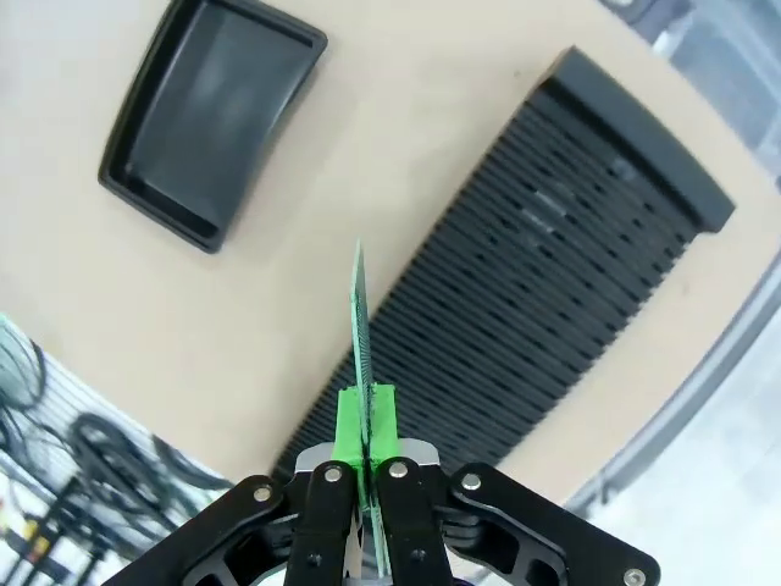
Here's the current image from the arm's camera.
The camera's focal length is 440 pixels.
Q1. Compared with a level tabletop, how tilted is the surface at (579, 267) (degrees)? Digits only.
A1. 2

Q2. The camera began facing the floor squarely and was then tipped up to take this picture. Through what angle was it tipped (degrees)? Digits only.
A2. 21

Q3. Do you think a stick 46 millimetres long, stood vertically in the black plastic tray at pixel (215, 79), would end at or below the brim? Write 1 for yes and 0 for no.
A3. 0

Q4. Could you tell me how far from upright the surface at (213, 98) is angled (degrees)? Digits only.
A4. 90

